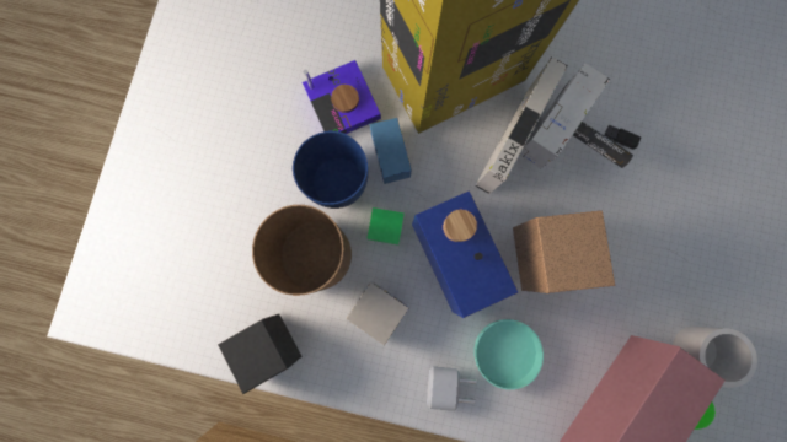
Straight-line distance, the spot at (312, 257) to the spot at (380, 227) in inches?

Approximately 3.1 inches

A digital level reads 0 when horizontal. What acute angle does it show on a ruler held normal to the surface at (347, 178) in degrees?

Approximately 90°

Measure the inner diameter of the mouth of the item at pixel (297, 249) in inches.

Approximately 3.0 inches

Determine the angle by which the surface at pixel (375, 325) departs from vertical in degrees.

Approximately 90°

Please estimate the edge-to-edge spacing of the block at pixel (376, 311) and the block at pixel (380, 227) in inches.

Approximately 1.7 inches

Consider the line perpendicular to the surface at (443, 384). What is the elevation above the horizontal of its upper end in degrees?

Approximately 89°

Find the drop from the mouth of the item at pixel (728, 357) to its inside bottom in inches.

Approximately 1.7 inches

